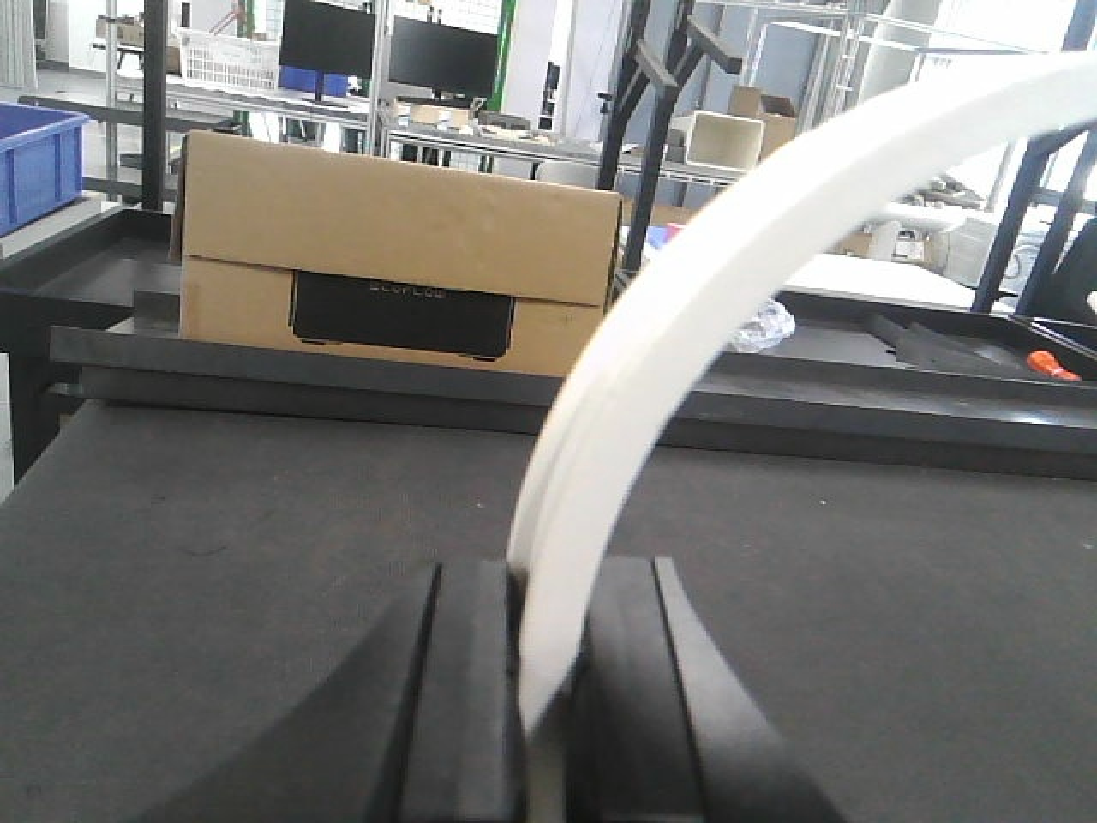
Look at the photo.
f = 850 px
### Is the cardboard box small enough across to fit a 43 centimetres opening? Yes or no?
yes

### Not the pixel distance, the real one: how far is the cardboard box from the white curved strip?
83.8 centimetres

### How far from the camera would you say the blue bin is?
142.4 centimetres

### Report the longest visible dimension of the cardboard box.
45.2 centimetres

